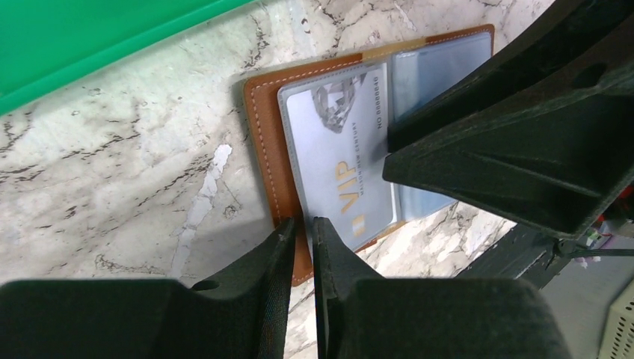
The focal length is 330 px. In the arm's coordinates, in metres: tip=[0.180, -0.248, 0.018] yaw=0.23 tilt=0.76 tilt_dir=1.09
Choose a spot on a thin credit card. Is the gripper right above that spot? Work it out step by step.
Thin credit card: at (333, 105)
Where the gripper would land: (294, 216)
Offset right in the image ≈ 0.016 m
Offset up in the image ≈ 0.053 m
Image right, in the arm's axes = (cos(yaw), sin(yaw)) = (cos(0.23), sin(0.23)) = (0.974, 0.228)
Image up, in the arm's axes = (-sin(yaw), cos(yaw)) = (-0.228, 0.974)
Move = offset right × image right + offset up × image up = 0.016 × (0.974, 0.228) + 0.053 × (-0.228, 0.974) = (0.004, 0.055) m
Target = tip + move = (0.180, -0.248) + (0.004, 0.055) = (0.184, -0.193) m
Length of the move = √(0.004² + 0.055²) = 0.055 m
Lined up (within 0.02 m)? 0.055 ≥ 0.02, so no
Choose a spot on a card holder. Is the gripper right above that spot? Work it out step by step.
Card holder: at (262, 86)
Where the gripper would land: (294, 216)
Offset right in the image ≈ -0.015 m
Offset up in the image ≈ 0.061 m
Image right, in the arm's axes = (cos(yaw), sin(yaw)) = (cos(0.23), sin(0.23)) = (0.974, 0.228)
Image up, in the arm's axes = (-sin(yaw), cos(yaw)) = (-0.228, 0.974)
Move = offset right × image right + offset up × image up = -0.015 × (0.974, 0.228) + 0.061 × (-0.228, 0.974) = (-0.029, 0.056) m
Target = tip + move = (0.180, -0.248) + (-0.029, 0.056) = (0.151, -0.192) m
Length of the move = √((-0.029)² + 0.056²) = 0.063 m
Lined up (within 0.02 m)? 0.063 ≥ 0.02, so no
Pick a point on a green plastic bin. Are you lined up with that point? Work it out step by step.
Green plastic bin: at (64, 37)
Where the gripper would land: (294, 216)
Offset right in the image ≈ -0.075 m
Offset up in the image ≈ 0.075 m
Image right, in the arm's axes = (cos(yaw), sin(yaw)) = (cos(0.23), sin(0.23)) = (0.974, 0.228)
Image up, in the arm's axes = (-sin(yaw), cos(yaw)) = (-0.228, 0.974)
Move = offset right × image right + offset up × image up = -0.075 × (0.974, 0.228) + 0.075 × (-0.228, 0.974) = (-0.090, 0.056) m
Target = tip + move = (0.180, -0.248) + (-0.090, 0.056) = (0.090, -0.192) m
Length of the move = √((-0.090)² + 0.056²) = 0.106 m
Lined up (within 0.02 m)? 0.106 ≥ 0.02, so no
